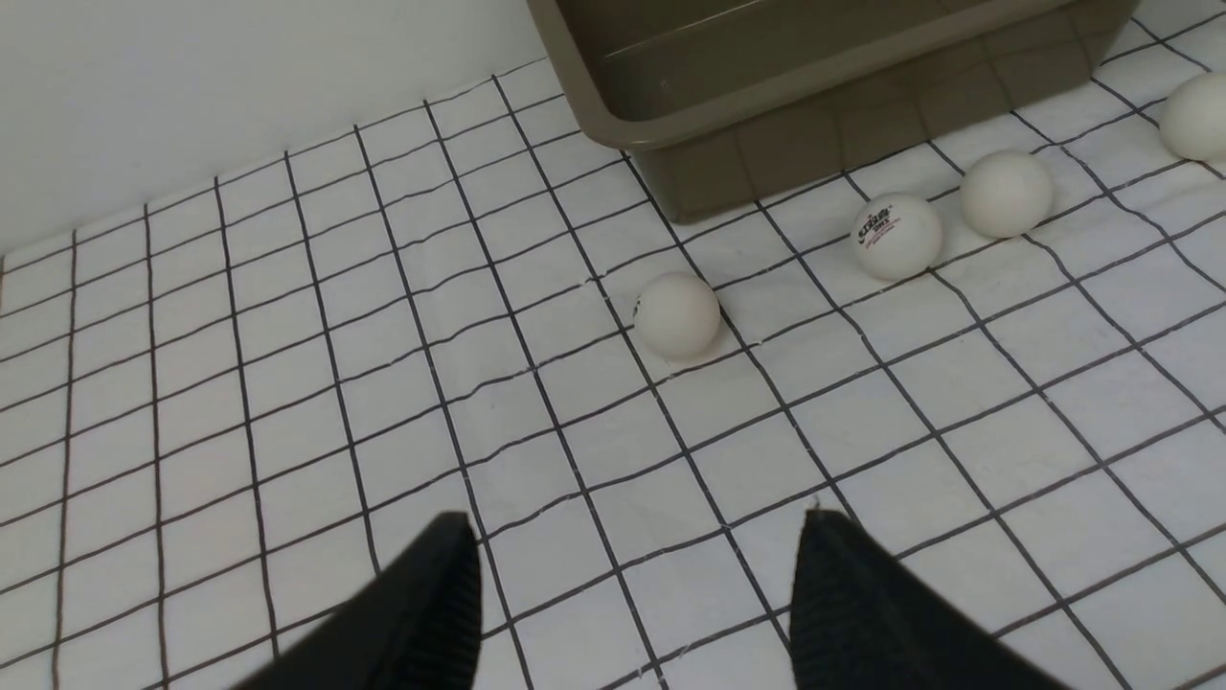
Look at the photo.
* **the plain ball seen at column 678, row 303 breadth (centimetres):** 3.8
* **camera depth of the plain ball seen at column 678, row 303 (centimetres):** 38.6
